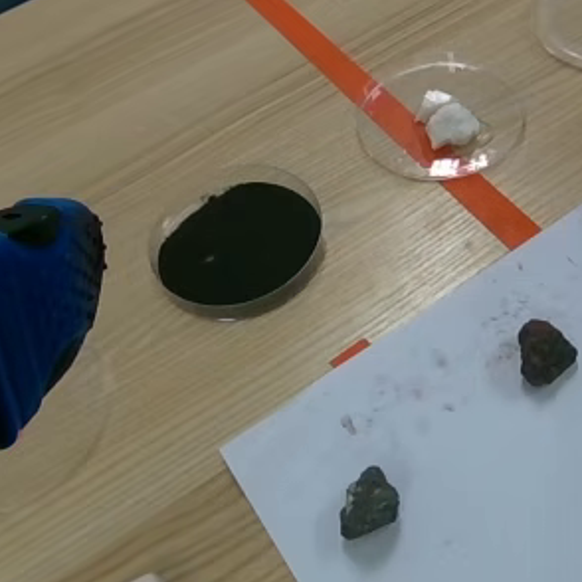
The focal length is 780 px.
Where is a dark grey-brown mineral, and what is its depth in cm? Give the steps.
Location: (369, 509)
Edge pixels: (341, 515), (392, 489)
Size in the image = √((392 - 341)² + (515 - 489)²) = 57 px
True size ≈ 2.1 cm
Depth = focal length · true size / size in the image = 780 · 2.1 / 57 = 28.7 cm
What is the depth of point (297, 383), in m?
0.344
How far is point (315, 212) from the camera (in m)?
0.397
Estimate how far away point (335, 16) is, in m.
0.501
